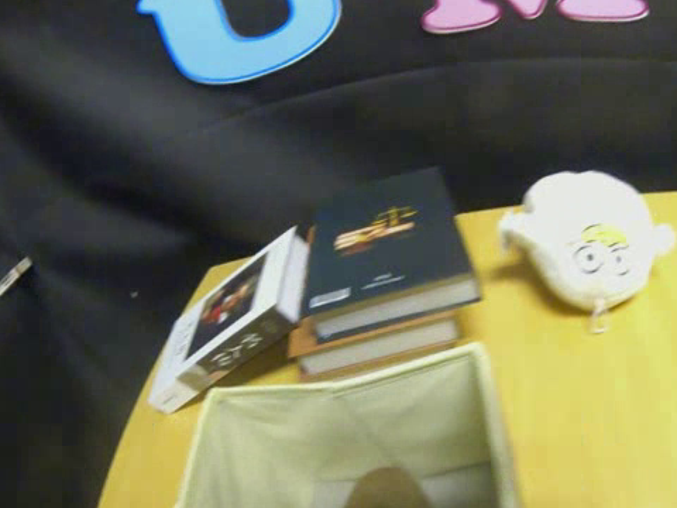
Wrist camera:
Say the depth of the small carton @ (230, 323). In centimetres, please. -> 54.8 centimetres
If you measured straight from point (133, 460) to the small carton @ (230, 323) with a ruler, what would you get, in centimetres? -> 27.2 centimetres
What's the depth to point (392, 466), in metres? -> 0.344 metres
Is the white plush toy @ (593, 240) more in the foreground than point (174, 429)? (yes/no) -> yes
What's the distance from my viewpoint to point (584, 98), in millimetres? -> 661 millimetres
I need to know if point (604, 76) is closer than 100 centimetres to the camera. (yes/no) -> yes
